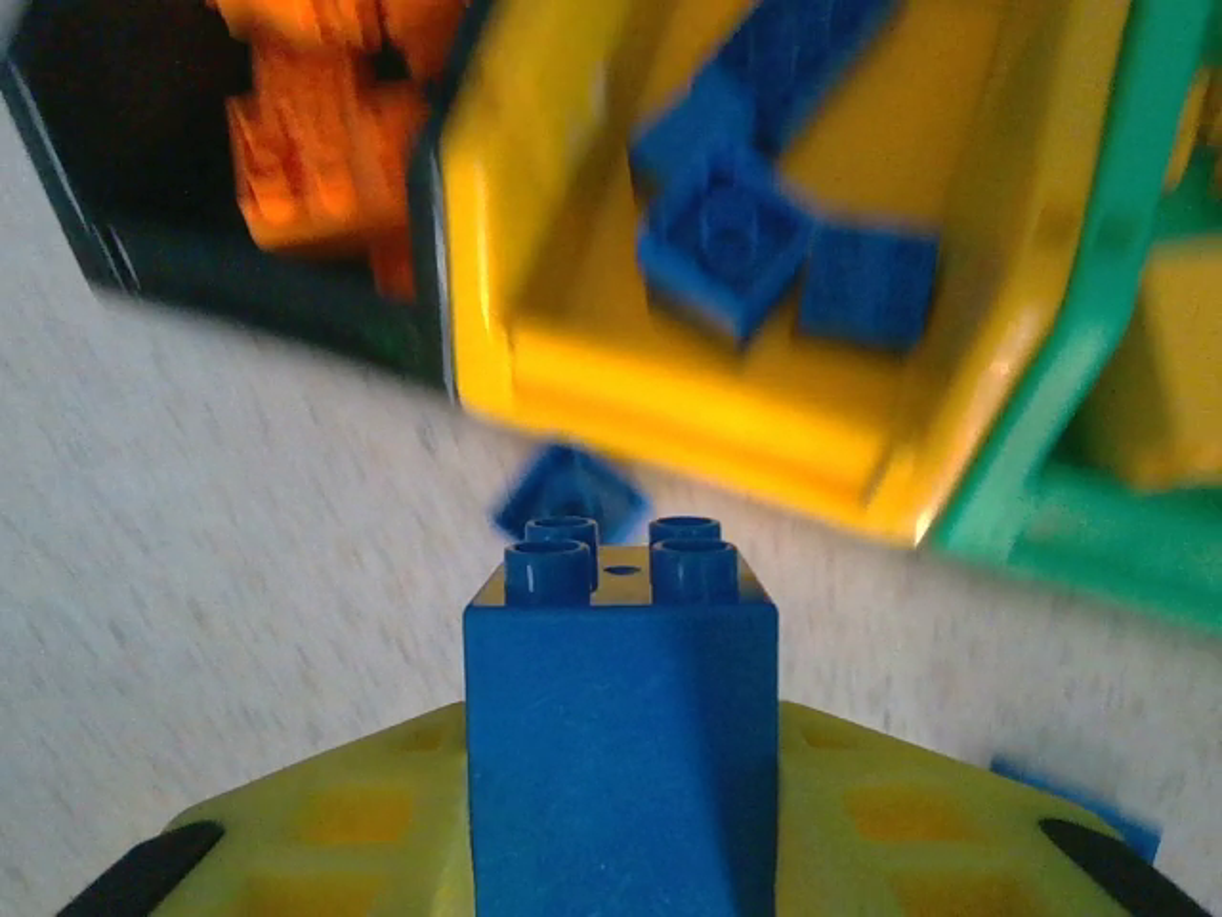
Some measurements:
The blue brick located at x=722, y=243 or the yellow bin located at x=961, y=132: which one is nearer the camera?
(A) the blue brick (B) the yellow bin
A
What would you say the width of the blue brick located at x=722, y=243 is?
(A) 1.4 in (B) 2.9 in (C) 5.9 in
A
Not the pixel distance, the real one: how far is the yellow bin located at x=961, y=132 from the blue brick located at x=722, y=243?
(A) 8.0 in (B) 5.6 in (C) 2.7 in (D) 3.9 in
D
